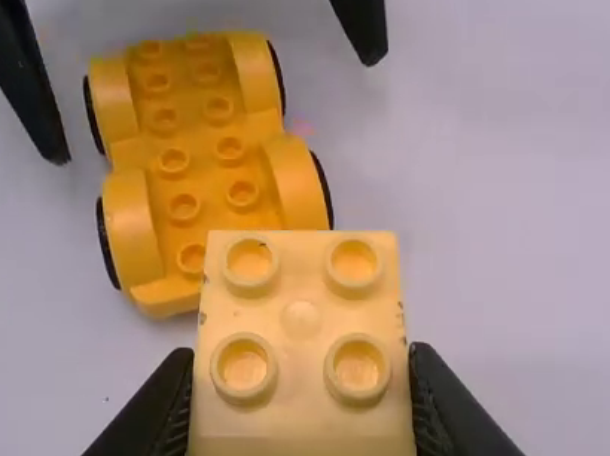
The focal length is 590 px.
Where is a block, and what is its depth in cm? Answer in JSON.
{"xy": [301, 410], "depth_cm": 8.1}
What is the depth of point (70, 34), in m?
0.232
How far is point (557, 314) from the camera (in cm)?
16.4
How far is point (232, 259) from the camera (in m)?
0.095
